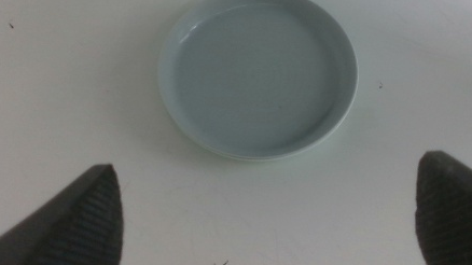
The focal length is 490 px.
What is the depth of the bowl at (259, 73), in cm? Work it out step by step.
Actual size ≈ 19.1 cm
Edges: (157, 74), (357, 74)
Size in pixels = 357 - 157 = 200 px
Depth = focal length * actual size / size in pixels = 490 * 19.1 / 200 = 46.8 cm
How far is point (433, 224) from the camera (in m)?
0.109
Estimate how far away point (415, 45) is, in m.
0.502
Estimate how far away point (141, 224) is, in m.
0.410
